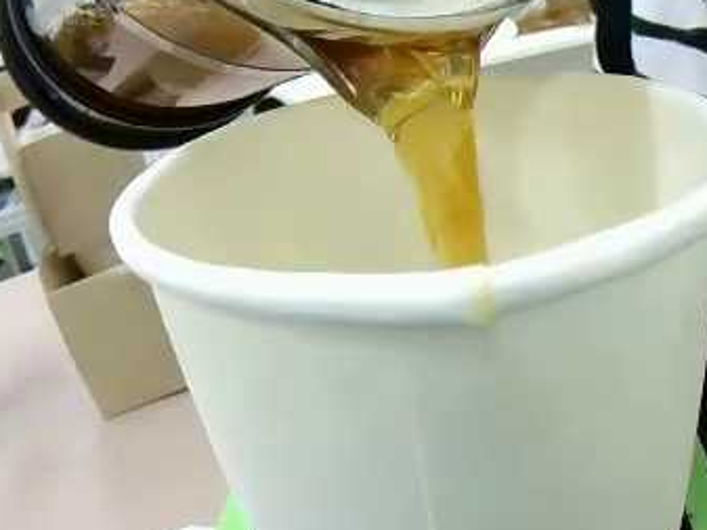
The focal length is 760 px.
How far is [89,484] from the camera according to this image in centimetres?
40.2

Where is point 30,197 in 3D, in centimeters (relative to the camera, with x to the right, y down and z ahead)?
(-21.7, -4.4, 47.9)

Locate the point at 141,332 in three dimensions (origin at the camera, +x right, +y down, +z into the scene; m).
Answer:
(-0.131, 0.041, 0.458)

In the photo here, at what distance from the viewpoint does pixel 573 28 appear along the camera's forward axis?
1718 millimetres

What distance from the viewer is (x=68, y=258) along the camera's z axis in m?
0.552

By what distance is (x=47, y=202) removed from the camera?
509 millimetres

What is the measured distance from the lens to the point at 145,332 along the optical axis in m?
0.459

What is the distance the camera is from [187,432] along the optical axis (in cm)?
43.3

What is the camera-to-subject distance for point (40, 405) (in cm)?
50.9

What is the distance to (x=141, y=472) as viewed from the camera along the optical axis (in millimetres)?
403

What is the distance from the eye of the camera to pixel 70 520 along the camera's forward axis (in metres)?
0.374
